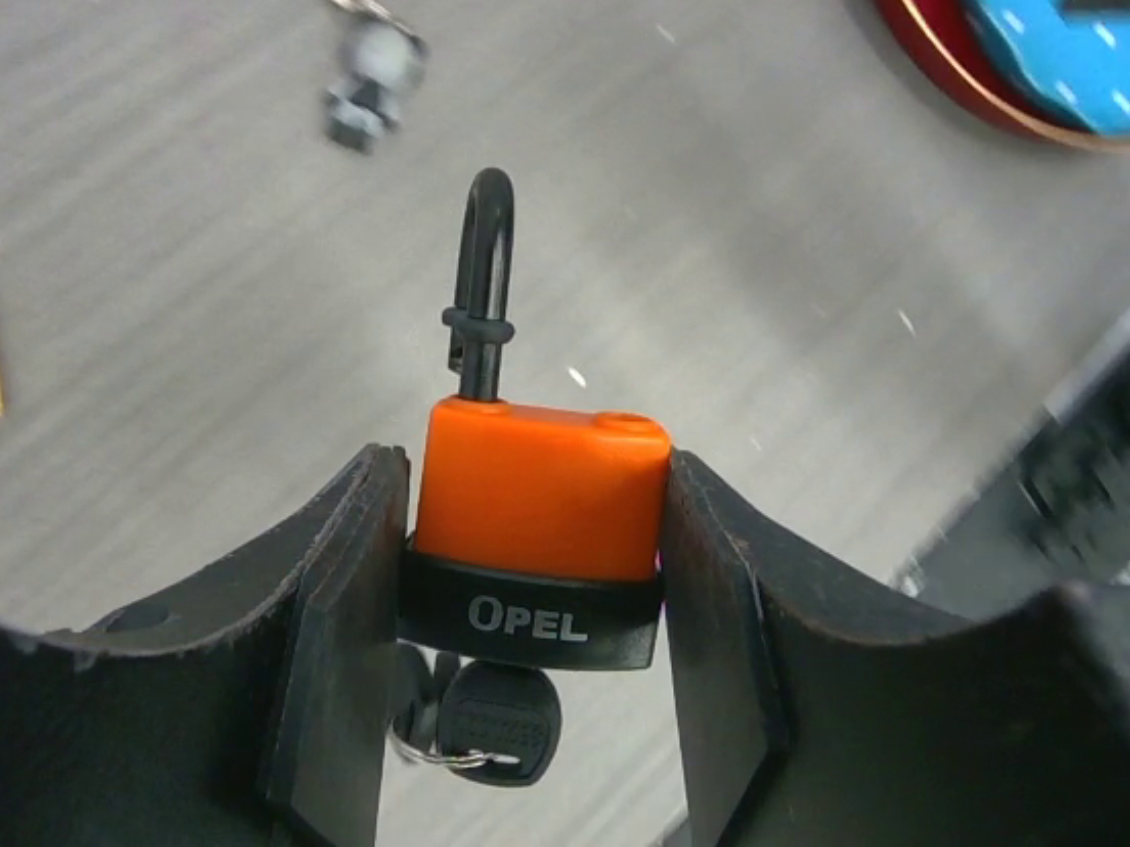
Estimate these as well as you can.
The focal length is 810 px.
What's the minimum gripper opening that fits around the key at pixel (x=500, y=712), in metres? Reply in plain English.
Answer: For the key at pixel (x=500, y=712), the width is 0.021 metres.
